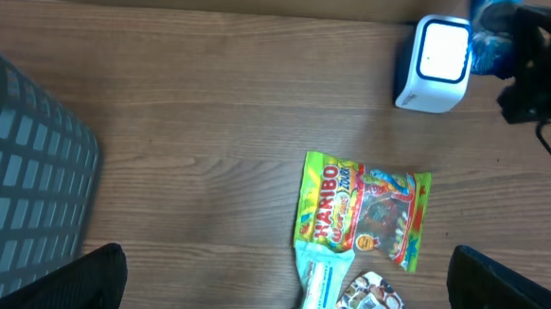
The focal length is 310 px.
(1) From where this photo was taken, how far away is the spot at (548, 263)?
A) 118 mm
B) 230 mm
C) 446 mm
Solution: C
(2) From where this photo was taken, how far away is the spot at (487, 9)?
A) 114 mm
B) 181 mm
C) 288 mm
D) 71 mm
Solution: C
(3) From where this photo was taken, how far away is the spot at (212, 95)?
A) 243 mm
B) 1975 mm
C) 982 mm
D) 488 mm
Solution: D
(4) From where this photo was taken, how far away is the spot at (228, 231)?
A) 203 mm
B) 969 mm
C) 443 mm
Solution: C
